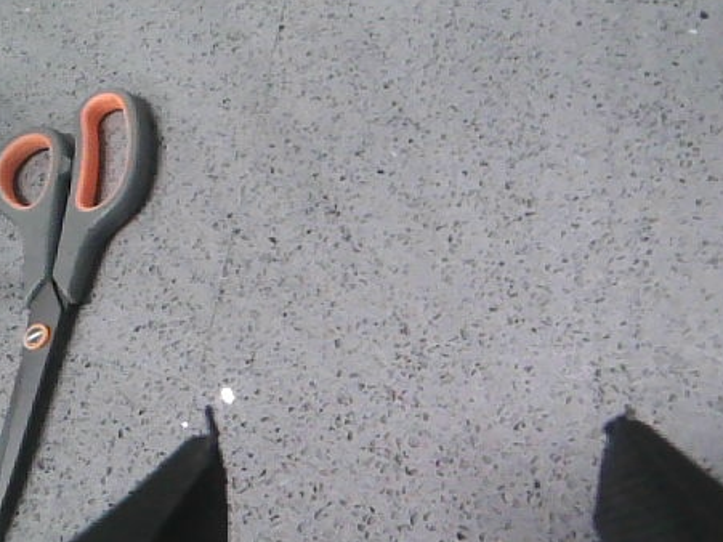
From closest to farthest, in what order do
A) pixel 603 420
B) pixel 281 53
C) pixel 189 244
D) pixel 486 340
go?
pixel 603 420 → pixel 486 340 → pixel 189 244 → pixel 281 53

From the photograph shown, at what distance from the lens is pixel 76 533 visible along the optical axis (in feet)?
0.92

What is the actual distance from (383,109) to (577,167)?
87 mm

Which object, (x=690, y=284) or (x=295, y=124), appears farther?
(x=295, y=124)

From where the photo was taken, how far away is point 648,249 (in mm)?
255

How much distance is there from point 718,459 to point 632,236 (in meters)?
0.08

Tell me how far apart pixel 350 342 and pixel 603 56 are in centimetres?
14.6

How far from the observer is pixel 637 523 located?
97mm

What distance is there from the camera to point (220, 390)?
286mm

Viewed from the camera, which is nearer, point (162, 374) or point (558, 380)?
point (558, 380)

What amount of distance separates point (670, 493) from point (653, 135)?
8.35 inches

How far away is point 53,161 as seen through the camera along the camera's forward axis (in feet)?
1.17

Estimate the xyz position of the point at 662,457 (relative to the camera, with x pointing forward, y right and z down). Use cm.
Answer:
(9.7, 3.8, 2.4)

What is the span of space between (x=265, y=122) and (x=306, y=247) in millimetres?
70

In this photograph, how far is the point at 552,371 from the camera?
24.7 cm

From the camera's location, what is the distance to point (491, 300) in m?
0.27

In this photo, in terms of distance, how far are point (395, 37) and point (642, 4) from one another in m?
0.10

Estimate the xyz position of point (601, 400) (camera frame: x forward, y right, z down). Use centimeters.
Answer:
(23.8, 7.4, 4.0)

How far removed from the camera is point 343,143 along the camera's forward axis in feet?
1.05

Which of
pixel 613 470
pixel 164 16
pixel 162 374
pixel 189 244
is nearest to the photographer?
pixel 613 470

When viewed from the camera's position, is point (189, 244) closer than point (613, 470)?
No

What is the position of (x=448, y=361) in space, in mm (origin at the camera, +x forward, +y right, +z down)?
(261, 29, 30)

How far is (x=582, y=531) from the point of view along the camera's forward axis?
0.730ft
